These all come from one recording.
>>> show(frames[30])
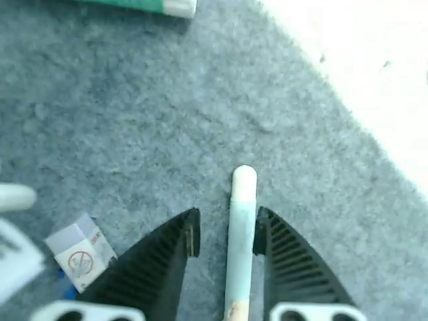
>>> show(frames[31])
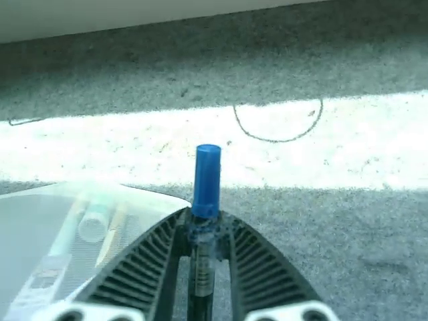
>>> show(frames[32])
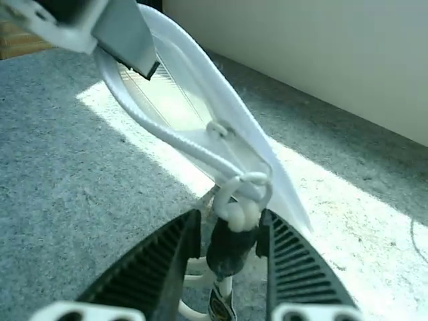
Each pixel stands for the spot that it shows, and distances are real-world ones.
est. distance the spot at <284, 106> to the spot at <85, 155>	299 mm
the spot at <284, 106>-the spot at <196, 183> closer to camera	the spot at <196, 183>
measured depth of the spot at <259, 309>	229 mm
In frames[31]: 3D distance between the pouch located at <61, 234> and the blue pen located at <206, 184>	225 mm
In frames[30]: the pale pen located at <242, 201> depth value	140 mm
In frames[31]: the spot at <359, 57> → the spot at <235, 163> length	181 mm
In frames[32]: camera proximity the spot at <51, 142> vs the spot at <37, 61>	the spot at <51, 142>
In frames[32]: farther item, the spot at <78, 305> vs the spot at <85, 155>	the spot at <85, 155>
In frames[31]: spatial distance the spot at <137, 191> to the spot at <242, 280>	235 mm
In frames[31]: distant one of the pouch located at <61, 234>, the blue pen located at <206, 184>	the pouch
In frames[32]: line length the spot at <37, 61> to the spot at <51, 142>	270 mm
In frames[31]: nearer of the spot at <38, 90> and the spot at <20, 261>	the spot at <20, 261>
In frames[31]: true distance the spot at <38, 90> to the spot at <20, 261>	243 mm
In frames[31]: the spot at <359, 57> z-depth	330 mm
